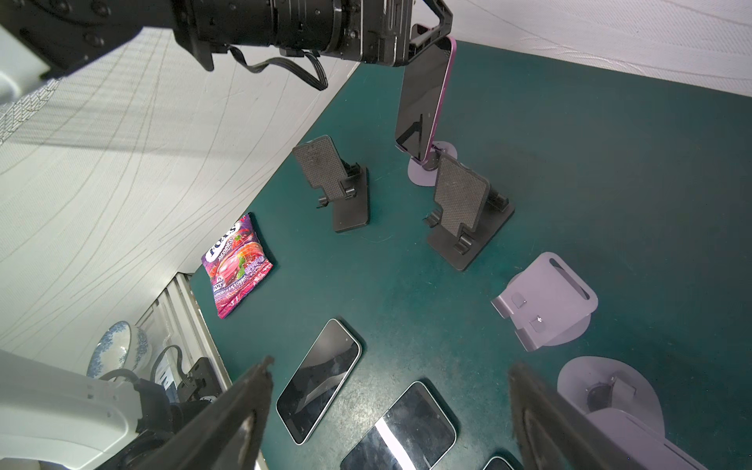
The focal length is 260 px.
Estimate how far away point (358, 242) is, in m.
0.444
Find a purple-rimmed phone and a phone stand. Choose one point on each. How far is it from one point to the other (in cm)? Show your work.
Purple-rimmed phone: pixel (427, 72), depth ≈ 32.1 cm
Phone stand: pixel (340, 178), depth ≈ 41.3 cm
Offset across the image ≈ 16.0 cm
Depth offset = 41.3 − 32.1 = 9.2 cm
Distance = √(offset across the image² + depth offset²) = √(16.0² + 9.2²) = 18.5 cm
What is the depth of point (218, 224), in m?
0.612
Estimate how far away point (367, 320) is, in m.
0.388
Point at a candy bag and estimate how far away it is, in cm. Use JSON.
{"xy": [236, 263], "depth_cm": 49.7}
